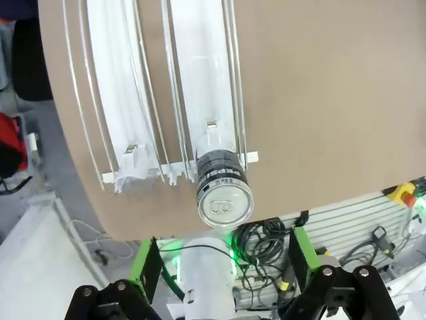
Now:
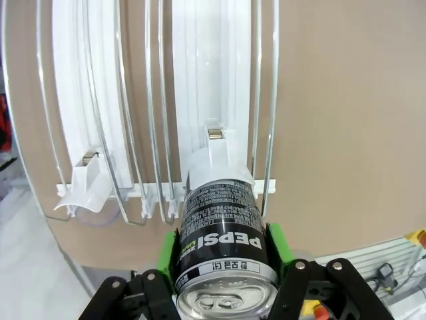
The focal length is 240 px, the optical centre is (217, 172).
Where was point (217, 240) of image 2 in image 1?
[217, 172]
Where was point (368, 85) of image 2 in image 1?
[313, 78]
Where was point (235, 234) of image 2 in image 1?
[225, 169]
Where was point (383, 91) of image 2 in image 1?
[327, 79]
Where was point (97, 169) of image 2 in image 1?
[138, 155]
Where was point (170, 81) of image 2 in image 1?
[180, 94]
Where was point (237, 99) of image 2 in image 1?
[223, 100]
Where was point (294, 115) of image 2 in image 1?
[263, 106]
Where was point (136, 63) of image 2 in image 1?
[157, 85]
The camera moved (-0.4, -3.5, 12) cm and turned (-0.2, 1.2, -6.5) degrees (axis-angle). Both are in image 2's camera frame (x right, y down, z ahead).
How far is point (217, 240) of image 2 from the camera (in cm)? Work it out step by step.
Match in image 1: (217, 172)
Lens distortion: small
Without the rotation = (217, 172) rotated by (0.2, -1.2, 6.5) degrees = (212, 171)
Disparity in y = 171 - 240 = -69 px
Pixels from centre = 171 - 172 = -1 px
Depth = (focal length × move down - pixels from centre × move ahead) / disparity = (240 × (-3.5) - (-1) × 12) / (-69) = (-840 - (-12)) / (-69) = -828 / (-69) = 12.0 cm
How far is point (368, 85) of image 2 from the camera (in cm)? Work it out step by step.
Match in image 1: (313, 78)
Lens distortion: too large to triangulate
Estimated depth ≈ 20.5 cm
